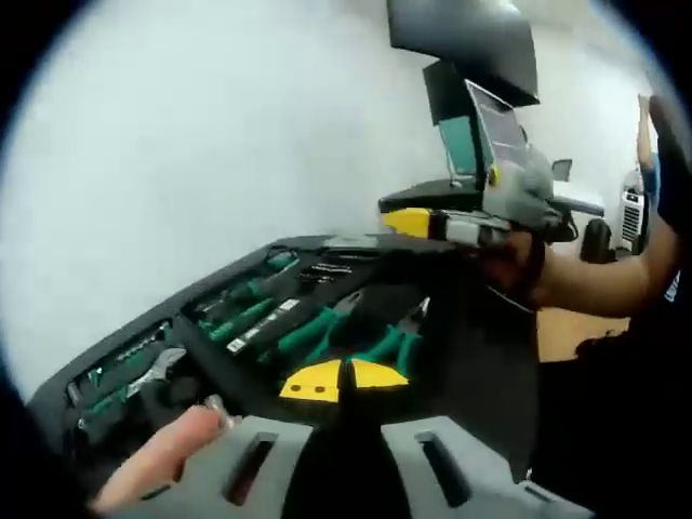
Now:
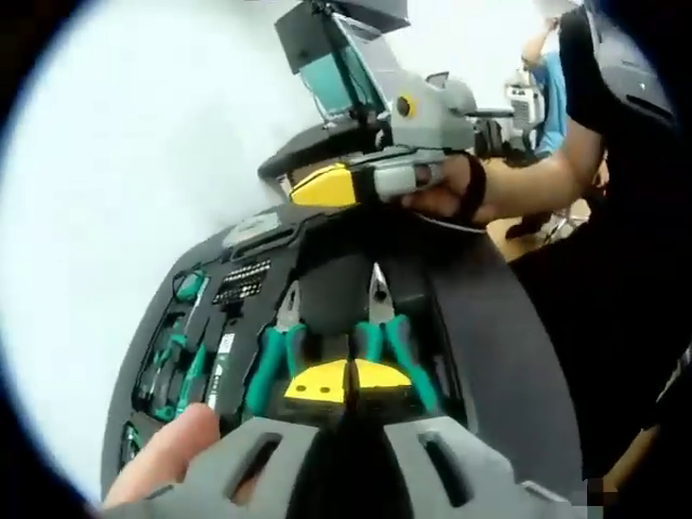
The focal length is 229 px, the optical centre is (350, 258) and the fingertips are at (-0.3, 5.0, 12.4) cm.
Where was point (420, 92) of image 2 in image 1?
[506, 167]
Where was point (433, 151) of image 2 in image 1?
[503, 221]
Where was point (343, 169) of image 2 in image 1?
[426, 211]
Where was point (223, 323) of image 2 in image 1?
[294, 291]
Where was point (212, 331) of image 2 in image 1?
[282, 293]
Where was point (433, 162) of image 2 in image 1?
[495, 228]
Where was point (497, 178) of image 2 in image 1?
[553, 261]
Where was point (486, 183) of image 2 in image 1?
[543, 264]
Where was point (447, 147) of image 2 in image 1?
[515, 221]
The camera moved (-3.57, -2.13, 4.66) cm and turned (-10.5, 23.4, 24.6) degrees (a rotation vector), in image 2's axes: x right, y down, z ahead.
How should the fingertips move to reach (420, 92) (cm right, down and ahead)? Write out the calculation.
Same point in image 1: (506, 167)
Lens distortion: too large to triangulate
Estimated depth ≈ 15.9 cm
Right of the camera ≈ 6.3 cm
Down from the camera ≈ -15.0 cm
From the fingertips = (right, down, depth) - fingertips = (6.3, -15.0, 15.9) - (-0.3, 5.0, 12.4) = (6.6, -20.0, 3.5) cm
Between the fingers? no
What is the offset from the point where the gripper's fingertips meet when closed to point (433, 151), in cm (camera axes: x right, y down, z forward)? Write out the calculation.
Same point in image 1: (503, 221)
Lens distortion: too large to triangulate
Estimated depth ≈ 17.3 cm
Right of the camera ≈ 7.2 cm
Down from the camera ≈ -9.2 cm
From the fingertips = (right, down, depth) - fingertips = (7.2, -9.2, 17.3) - (-0.3, 5.0, 12.4) = (7.5, -14.2, 4.9) cm
Between the fingers? no
